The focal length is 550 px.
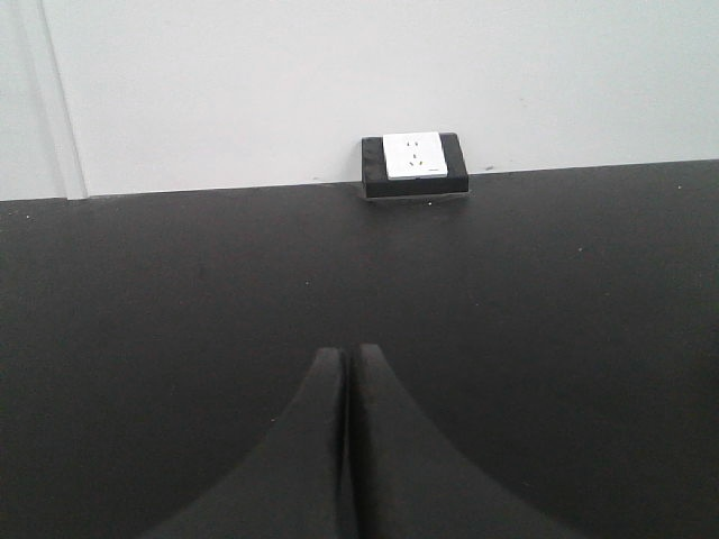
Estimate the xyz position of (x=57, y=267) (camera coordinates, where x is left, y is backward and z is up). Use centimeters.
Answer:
(30.2, -58.5, -2.4)

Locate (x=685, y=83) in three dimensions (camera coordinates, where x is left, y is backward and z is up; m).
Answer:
(-0.507, -0.844, 0.243)

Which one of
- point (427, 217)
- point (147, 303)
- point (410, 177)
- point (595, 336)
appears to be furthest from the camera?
point (410, 177)

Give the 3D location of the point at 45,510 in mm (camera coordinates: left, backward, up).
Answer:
(160, -296, -140)

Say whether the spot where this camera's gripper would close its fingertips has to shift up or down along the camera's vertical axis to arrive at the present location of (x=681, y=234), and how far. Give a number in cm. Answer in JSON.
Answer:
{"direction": "up", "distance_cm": 4.2}

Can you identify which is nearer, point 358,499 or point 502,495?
point 502,495

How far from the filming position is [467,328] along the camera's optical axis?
449mm

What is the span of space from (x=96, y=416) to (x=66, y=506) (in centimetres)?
7.4

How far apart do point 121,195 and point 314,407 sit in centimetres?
80.4

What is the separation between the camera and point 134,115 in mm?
805

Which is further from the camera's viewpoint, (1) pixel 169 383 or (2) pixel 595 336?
(2) pixel 595 336

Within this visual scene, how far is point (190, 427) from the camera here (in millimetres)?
352

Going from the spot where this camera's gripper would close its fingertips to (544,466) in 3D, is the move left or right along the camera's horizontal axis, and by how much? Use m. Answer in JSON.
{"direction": "right", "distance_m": 0.109}

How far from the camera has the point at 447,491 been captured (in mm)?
67

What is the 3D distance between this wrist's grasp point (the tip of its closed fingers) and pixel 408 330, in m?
0.336

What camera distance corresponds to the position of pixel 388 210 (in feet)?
2.390

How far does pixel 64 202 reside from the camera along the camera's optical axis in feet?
2.575

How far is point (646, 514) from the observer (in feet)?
0.922

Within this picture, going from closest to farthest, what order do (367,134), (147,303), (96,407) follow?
(96,407) < (147,303) < (367,134)

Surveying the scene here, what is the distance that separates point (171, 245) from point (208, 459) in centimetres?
35.3

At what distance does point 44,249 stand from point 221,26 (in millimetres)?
373

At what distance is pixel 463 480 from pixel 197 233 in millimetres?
633

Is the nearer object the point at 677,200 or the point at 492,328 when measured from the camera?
the point at 492,328

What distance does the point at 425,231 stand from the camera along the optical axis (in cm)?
65.1

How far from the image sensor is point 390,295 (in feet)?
1.662

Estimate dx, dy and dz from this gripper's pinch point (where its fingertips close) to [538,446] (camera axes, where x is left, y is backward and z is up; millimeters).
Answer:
(-111, -206, -87)

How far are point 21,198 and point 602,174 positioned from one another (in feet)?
2.829
